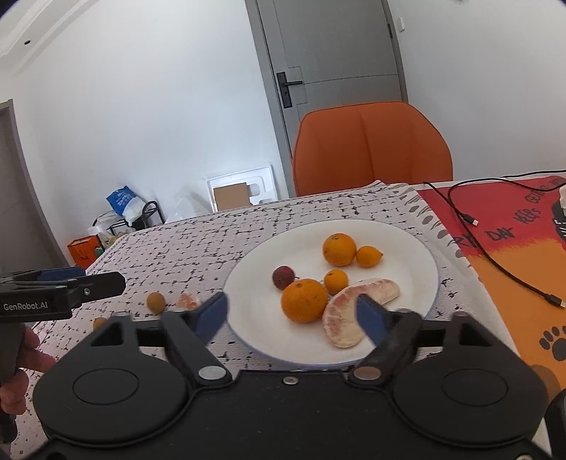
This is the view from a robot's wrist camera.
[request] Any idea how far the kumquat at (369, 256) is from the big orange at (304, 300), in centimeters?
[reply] 9.8 cm.
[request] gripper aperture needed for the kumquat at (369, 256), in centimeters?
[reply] 3.0 cm.
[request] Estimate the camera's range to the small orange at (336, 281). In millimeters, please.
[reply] 249 mm.
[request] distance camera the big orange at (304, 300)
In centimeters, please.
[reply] 21.9 cm.
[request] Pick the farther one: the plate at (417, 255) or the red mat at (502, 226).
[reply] The red mat.
